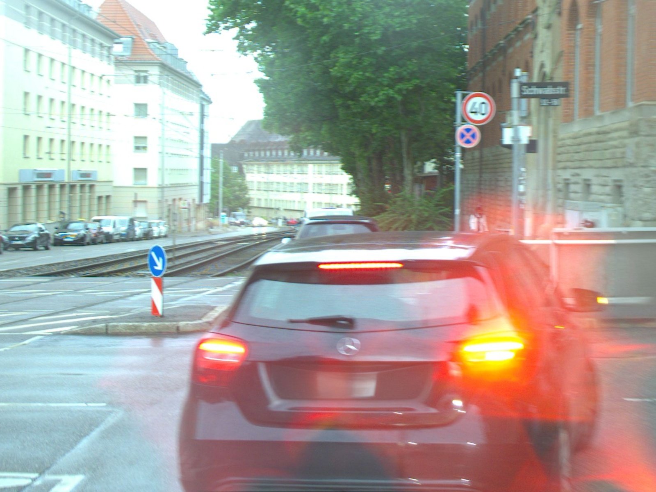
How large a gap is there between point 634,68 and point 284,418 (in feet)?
78.0

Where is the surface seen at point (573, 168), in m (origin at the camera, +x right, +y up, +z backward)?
(6.20, 1.95, -35.49)

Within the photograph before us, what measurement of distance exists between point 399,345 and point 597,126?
87.9 feet

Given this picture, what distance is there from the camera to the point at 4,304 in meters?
23.1

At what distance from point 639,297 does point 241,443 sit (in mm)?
12657

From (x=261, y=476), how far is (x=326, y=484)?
0.95ft

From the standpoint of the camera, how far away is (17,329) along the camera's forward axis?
1857 centimetres

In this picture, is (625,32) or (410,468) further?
(625,32)

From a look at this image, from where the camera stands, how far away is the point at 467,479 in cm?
568

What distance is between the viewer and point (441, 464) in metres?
5.75

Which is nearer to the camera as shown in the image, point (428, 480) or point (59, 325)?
point (428, 480)

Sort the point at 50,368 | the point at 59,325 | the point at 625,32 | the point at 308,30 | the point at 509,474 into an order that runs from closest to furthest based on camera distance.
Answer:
the point at 509,474 → the point at 50,368 → the point at 59,325 → the point at 625,32 → the point at 308,30

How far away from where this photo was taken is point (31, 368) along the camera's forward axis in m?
13.9

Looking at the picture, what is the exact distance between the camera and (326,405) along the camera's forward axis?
19.1ft

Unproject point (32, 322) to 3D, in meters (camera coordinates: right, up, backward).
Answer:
(-4.14, -1.06, -19.62)

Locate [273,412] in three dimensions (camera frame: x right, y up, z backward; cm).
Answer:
(-23, -70, -592)

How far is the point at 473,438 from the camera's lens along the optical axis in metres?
5.79

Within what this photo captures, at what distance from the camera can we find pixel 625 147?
2831cm

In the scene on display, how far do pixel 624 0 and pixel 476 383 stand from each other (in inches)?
971

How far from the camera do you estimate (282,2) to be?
54894 millimetres

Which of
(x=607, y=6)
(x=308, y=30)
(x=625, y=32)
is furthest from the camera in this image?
(x=308, y=30)

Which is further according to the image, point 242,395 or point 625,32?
point 625,32

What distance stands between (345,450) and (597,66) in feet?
90.7
